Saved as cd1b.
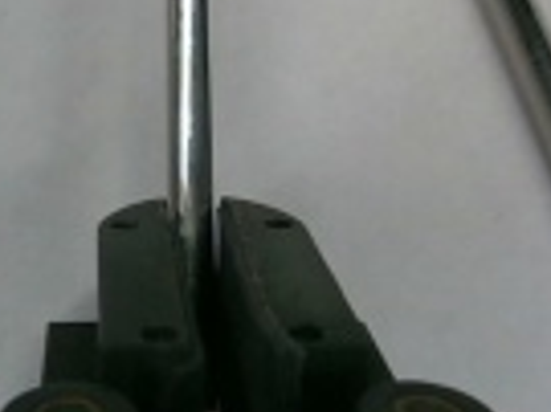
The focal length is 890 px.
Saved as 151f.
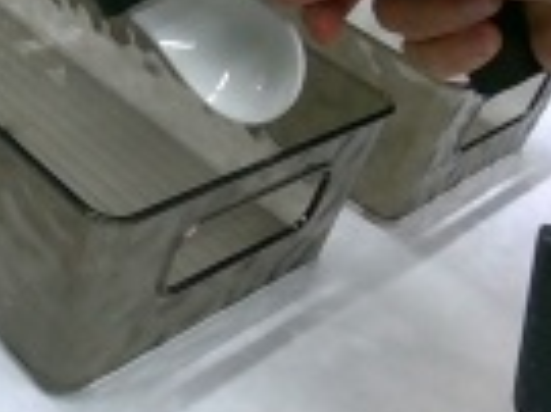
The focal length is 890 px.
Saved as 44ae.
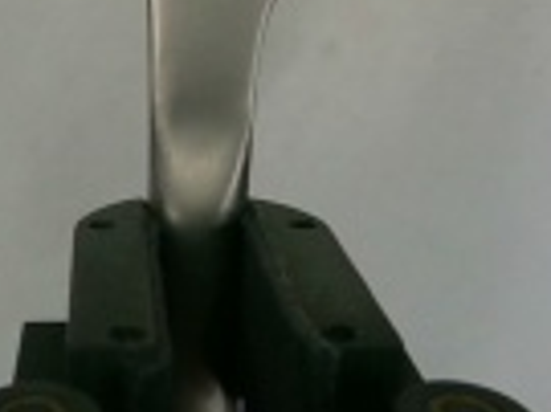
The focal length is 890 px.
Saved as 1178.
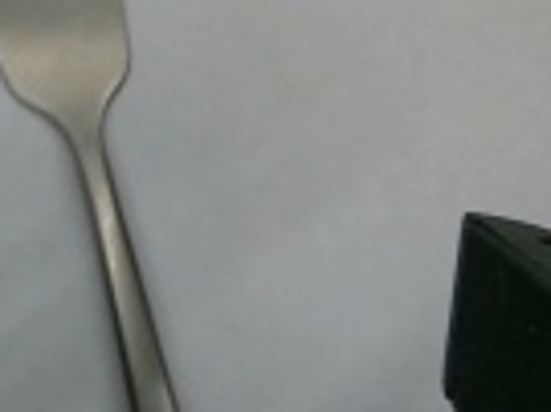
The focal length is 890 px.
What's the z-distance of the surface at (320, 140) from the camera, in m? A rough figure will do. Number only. 0.16
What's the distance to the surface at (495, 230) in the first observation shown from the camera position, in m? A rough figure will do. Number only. 0.14
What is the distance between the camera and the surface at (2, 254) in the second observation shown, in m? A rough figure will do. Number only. 0.27
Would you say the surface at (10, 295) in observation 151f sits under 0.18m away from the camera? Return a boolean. False
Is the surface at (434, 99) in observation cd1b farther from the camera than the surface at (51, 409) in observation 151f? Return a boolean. False
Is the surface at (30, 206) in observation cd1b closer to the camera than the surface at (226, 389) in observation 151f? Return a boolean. True
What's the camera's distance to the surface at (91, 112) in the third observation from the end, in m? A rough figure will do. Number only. 0.41
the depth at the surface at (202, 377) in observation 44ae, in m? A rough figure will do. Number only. 0.09
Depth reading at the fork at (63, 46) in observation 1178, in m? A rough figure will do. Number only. 0.15
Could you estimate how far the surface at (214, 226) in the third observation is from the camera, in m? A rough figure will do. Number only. 0.09
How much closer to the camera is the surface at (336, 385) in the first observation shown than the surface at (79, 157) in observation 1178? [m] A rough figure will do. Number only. 0.07
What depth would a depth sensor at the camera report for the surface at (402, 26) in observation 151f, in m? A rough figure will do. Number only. 0.29
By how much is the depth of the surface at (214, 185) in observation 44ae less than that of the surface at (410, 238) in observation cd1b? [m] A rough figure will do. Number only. 0.05
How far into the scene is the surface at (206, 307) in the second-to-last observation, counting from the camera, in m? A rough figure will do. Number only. 0.09
